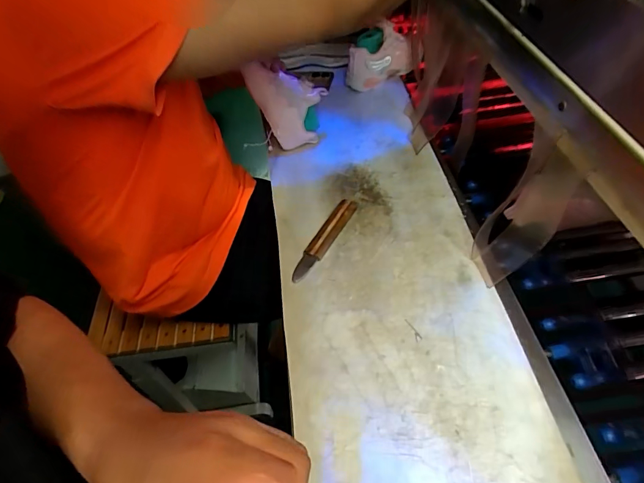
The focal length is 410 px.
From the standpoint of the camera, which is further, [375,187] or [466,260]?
[375,187]

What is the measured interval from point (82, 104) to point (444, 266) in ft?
1.55

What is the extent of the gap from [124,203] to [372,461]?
1.511ft

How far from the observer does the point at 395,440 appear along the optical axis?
0.41 m

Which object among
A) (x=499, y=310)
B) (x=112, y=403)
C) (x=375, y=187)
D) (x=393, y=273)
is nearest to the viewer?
(x=112, y=403)

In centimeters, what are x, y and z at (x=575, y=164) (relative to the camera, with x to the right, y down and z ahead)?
(25.5, -7.8, 40.7)

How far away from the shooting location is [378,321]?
0.50m

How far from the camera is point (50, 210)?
58.6 centimetres

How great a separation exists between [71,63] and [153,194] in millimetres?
213

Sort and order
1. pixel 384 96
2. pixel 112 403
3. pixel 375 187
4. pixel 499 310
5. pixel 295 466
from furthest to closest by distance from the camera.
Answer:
pixel 384 96 > pixel 375 187 > pixel 499 310 > pixel 112 403 > pixel 295 466

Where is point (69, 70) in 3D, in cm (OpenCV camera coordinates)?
(-25.8, -17.5, 41.4)

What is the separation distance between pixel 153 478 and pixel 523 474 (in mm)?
340

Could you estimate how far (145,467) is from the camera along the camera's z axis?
0.750 ft

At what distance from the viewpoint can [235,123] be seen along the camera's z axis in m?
1.55

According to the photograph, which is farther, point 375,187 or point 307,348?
point 375,187

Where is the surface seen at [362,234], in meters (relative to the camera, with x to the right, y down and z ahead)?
(0.061, -0.011, 0.608)

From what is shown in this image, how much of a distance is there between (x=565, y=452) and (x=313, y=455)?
0.815ft

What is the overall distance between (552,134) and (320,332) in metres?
0.34

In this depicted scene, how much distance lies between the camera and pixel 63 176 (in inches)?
20.65

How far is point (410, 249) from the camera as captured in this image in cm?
57.7

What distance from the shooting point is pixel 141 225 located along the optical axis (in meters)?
0.62

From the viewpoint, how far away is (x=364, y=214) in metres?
0.63
